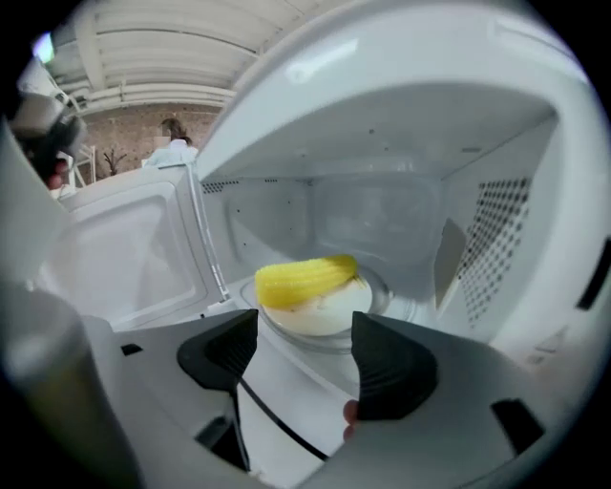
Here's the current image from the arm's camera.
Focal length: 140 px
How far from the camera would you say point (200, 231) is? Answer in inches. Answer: 7.7 inches
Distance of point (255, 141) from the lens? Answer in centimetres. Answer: 8.2 centimetres
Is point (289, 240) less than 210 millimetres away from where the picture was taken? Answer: no
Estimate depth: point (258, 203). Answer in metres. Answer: 0.274 metres
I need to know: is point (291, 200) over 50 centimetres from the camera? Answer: no
